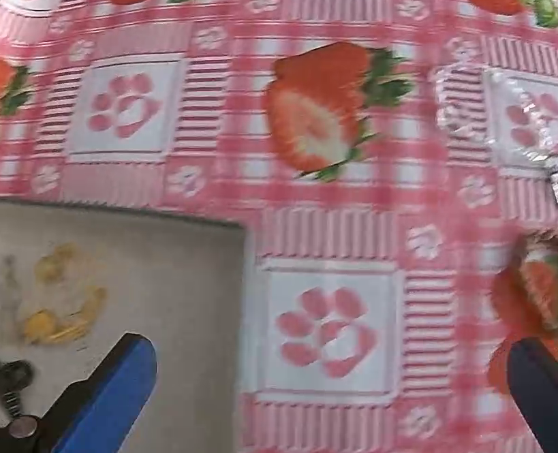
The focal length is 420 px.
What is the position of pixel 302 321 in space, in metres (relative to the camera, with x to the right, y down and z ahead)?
(0.011, 0.046, 0.201)

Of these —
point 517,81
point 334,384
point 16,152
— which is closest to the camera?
point 334,384

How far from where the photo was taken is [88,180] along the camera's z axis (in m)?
0.227

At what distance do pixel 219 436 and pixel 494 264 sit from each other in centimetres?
16.6

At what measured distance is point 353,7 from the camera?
0.768 feet

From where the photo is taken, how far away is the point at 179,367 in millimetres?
197

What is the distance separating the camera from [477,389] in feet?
0.607

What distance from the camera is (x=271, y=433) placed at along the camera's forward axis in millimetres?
192

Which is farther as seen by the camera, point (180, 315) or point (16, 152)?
point (16, 152)

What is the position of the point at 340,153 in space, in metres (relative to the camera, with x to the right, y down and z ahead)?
(0.032, -0.038, 0.216)

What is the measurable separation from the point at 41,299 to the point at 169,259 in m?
0.084

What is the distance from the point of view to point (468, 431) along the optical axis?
0.595 feet

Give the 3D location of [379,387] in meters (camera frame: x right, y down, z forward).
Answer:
(0.048, 0.080, 0.191)

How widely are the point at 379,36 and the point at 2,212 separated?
245 mm

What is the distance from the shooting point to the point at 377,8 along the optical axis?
0.762 ft

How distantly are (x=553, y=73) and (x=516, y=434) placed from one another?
22.1cm

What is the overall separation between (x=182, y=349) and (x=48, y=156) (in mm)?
147

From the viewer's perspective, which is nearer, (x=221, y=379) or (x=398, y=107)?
(x=221, y=379)

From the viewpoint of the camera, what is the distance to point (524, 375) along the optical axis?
0.292ft

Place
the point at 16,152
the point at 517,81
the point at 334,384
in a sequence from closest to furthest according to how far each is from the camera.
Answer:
the point at 334,384 → the point at 517,81 → the point at 16,152

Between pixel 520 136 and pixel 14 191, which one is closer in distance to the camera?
pixel 520 136

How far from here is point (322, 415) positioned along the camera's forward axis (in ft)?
0.627

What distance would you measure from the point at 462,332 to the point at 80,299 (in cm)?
20.0
